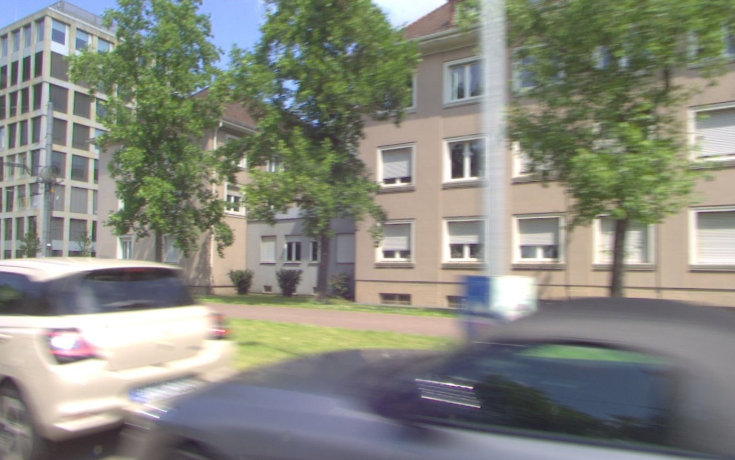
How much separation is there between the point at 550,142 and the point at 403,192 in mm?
11997

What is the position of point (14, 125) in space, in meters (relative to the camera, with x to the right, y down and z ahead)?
(-43.65, -12.38, 63.93)

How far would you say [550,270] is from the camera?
70.8 ft

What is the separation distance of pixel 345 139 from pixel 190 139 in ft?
35.7

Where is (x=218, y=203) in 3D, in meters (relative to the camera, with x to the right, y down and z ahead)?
(-7.87, -1.36, 27.19)

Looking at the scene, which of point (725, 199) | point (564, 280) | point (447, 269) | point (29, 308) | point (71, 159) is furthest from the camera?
point (71, 159)

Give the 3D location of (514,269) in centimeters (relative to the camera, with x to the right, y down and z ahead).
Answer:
(638, 165, 2236)

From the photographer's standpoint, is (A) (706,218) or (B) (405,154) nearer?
(A) (706,218)

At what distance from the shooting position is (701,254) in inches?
751

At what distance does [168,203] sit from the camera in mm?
26190

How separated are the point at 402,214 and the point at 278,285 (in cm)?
1022

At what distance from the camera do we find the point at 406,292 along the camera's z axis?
2494 cm

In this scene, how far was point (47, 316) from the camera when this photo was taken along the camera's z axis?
3.68 metres

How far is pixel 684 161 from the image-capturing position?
16.2 m

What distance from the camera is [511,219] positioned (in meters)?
22.6

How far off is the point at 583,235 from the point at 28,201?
206 feet

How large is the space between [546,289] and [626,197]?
8011 mm

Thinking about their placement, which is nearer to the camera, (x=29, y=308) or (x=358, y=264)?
(x=29, y=308)

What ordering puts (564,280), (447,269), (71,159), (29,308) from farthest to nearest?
(71,159)
(447,269)
(564,280)
(29,308)

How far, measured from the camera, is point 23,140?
6254cm

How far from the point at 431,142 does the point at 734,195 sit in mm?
12141

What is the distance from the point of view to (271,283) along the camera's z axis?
31703 millimetres

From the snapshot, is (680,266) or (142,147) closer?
(680,266)
